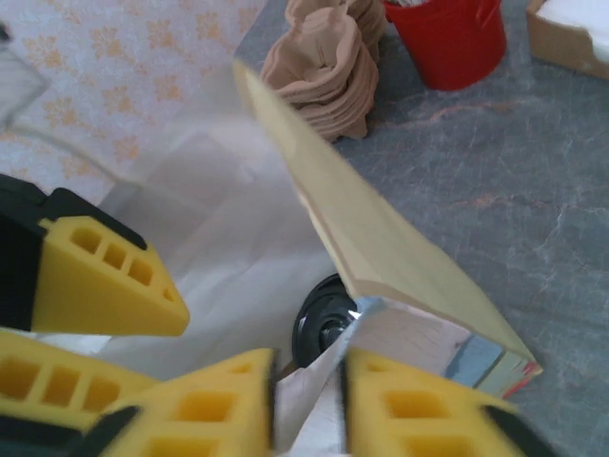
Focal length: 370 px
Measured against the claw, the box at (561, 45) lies right.
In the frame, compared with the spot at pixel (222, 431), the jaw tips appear higher.
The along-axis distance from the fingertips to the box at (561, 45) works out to 11.0 inches.
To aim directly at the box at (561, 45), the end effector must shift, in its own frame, up.
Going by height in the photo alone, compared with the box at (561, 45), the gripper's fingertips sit lower.
